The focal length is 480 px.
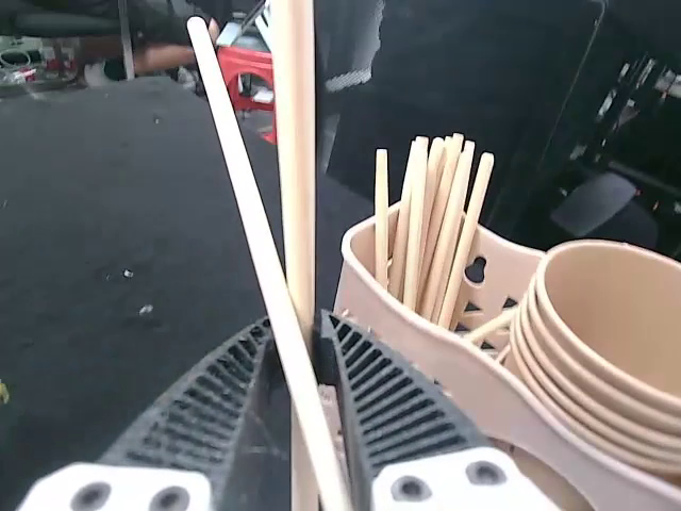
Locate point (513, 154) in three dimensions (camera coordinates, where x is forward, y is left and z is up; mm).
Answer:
(593, -220, 115)

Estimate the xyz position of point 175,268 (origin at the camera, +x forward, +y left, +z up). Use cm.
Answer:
(37.2, 12.2, -1.5)

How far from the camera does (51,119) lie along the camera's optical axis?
0.499m

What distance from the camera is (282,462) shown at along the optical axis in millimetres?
278

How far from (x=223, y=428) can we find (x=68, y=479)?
0.084 feet

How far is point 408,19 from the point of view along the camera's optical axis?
56.3cm

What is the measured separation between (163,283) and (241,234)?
8.1 centimetres

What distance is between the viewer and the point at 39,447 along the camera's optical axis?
26.3 cm

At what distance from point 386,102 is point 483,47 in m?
0.142

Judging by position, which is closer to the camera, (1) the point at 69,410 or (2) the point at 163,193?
(1) the point at 69,410

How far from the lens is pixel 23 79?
1.705 meters

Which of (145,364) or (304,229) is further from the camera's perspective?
(145,364)

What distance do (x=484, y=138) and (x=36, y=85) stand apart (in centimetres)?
168.3

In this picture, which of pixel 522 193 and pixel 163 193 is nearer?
pixel 163 193

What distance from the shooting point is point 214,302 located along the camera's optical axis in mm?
354

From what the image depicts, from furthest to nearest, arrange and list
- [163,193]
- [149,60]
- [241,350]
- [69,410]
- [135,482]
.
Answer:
1. [149,60]
2. [163,193]
3. [69,410]
4. [241,350]
5. [135,482]

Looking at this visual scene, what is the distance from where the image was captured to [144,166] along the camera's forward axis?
0.462 m

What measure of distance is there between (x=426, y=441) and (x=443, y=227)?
17.6cm

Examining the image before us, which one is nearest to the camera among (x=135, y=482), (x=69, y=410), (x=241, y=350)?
(x=135, y=482)

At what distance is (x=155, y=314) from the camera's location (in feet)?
1.108

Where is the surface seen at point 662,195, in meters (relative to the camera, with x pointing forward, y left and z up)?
(1.320, -0.895, 0.146)

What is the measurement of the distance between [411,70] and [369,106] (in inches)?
3.22

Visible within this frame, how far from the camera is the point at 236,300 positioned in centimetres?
35.9
